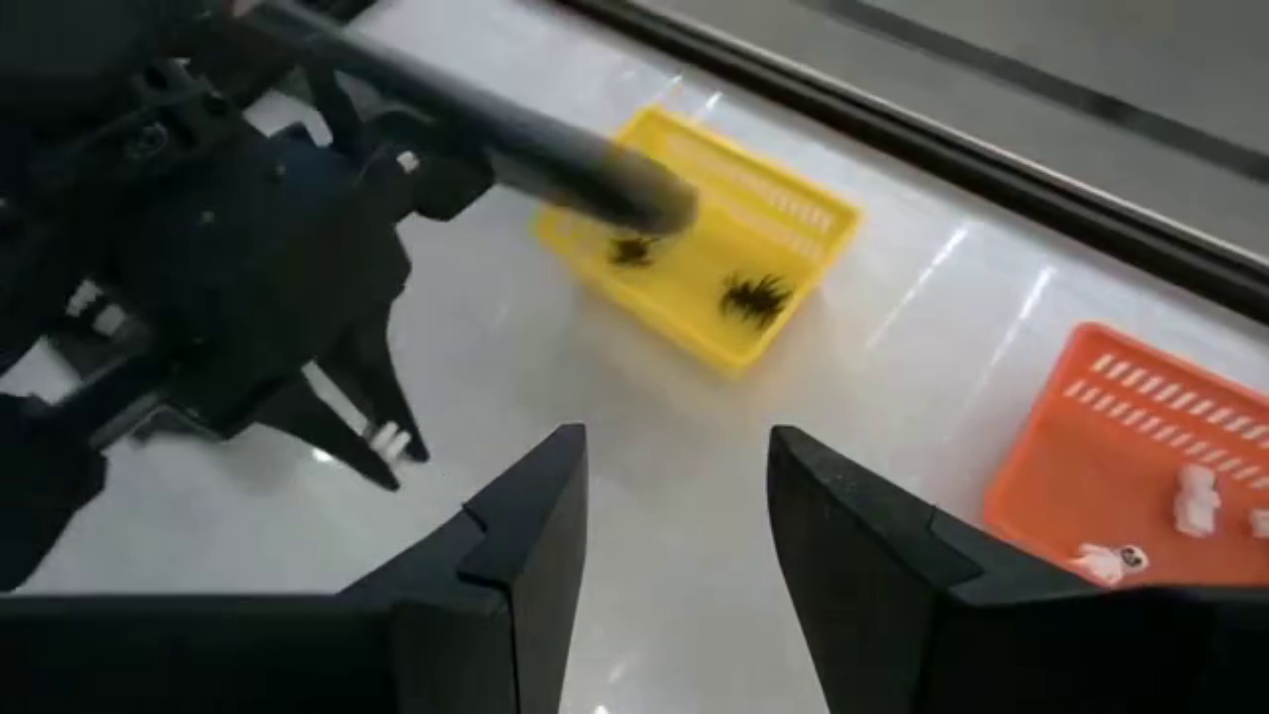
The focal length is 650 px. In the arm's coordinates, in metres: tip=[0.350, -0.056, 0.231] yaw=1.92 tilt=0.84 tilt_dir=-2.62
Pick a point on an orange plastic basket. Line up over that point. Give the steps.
Orange plastic basket: at (1162, 476)
Where the gripper would land: (744, 602)
Error right in the image ≈ 0.208 m
Error up in the image ≈ 0.055 m
Image right, in the arm's axes = (cos(yaw), sin(yaw)) = (cos(1.92), sin(1.92)) = (-0.342, 0.940)
Image up, in the arm's axes = (-sin(yaw), cos(yaw)) = (-0.940, -0.342)
Move = error right * image right + error up * image up = 0.208 * (-0.342, 0.940) + 0.055 * (-0.940, -0.342) = (-0.123, 0.177) m
Goal = tip + move = (0.350, -0.056) + (-0.123, 0.177) = (0.227, 0.121) m
Length of the move = sqrt((-0.123)^2 + 0.177^2) = 0.216 m
Already lined up (within 0.02 m)? 0.216 >= 0.02, so no
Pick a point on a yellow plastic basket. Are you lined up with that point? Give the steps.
Yellow plastic basket: at (706, 237)
Where the gripper would land: (744, 602)
Error right in the image ≈ -0.008 m
Error up in the image ≈ 0.216 m
Image right, in the arm's axes = (cos(yaw), sin(yaw)) = (cos(1.92), sin(1.92)) = (-0.342, 0.940)
Image up, in the arm's axes = (-sin(yaw), cos(yaw)) = (-0.940, -0.342)
Move = error right * image right + error up * image up = -0.008 * (-0.342, 0.940) + 0.216 * (-0.940, -0.342) = (-0.200, -0.081) m
Goal = tip + move = (0.350, -0.056) + (-0.200, -0.081) = (0.150, -0.137) m
Length of the move = sqrt((-0.200)^2 + (-0.081)^2) = 0.216 m
Lined up (within 0.02 m)? 0.216 >= 0.02, so no
